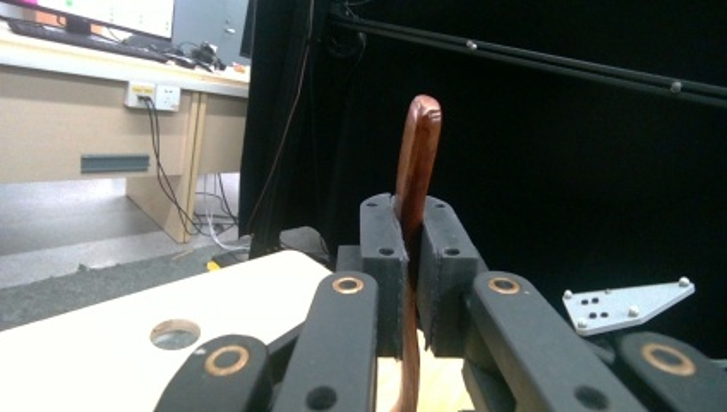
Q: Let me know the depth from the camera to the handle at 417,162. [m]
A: around 0.089 metres
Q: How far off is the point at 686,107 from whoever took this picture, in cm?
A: around 80.3 centimetres
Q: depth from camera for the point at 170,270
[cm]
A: around 143.4 centimetres
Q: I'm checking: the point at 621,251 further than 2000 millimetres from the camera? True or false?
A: false
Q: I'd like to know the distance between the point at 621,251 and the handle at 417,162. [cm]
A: around 104.6 centimetres
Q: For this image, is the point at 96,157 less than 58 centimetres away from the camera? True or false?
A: false
